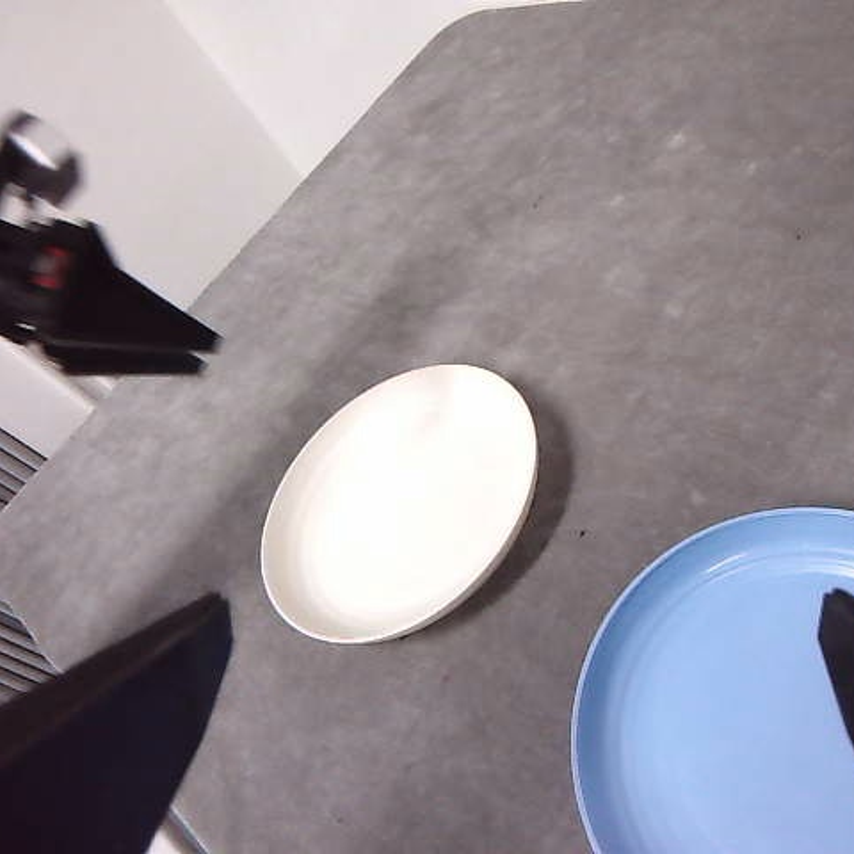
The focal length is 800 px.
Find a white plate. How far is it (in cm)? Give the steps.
Pixel: (401, 504)
Edges: (286, 622), (517, 390)
Span in the image = √((517 − 286)² + (622 − 390)²) = 327 px
Actual span ≈ 19.8 cm
Depth = focal length × actual span / span in the image = 800 × 19.8 / 327 = 48.4 cm
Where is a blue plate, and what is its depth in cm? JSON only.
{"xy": [796, 684], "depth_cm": 35.6}
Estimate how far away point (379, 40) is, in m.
1.11
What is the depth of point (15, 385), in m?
1.29
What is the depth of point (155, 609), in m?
0.57
